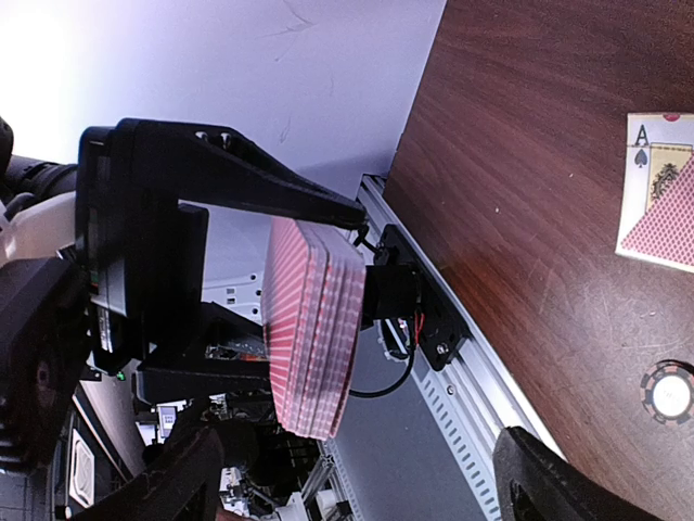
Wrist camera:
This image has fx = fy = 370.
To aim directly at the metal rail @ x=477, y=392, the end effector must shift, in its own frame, down.
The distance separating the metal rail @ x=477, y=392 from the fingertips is 0.283 m.
